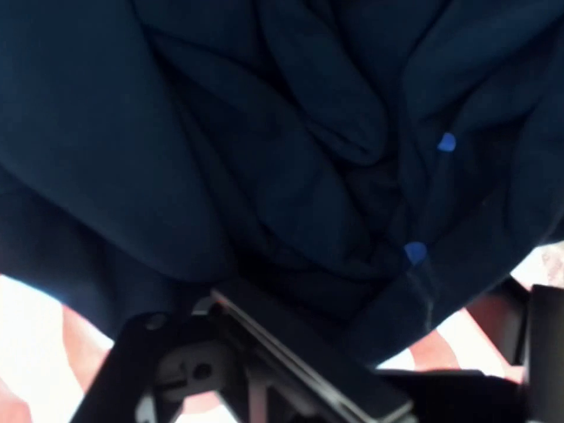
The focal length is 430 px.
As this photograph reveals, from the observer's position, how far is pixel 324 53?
0.376ft

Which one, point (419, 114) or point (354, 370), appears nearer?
point (354, 370)

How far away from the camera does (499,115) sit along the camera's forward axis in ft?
0.38

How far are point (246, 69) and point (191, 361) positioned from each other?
3.04 inches

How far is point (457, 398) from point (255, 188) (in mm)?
74

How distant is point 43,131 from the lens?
0.10m

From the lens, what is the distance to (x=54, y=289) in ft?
0.42

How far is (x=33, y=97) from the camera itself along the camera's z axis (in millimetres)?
101

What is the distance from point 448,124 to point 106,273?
111 millimetres

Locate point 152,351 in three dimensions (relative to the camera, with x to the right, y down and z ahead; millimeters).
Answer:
(-29, 32, 98)

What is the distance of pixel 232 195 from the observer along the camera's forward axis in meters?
0.12

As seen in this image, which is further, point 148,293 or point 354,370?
point 148,293

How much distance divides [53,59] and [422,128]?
96 mm

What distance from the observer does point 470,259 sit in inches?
4.80

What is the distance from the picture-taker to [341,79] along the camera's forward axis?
11.8cm

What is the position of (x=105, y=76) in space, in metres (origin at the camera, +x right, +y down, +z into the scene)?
(-0.042, -0.032, 0.103)

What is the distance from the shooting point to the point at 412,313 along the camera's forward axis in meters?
0.13

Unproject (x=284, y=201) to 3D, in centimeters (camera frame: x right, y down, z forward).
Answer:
(0.1, -0.3, 12.7)

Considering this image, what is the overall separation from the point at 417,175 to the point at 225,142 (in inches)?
2.28
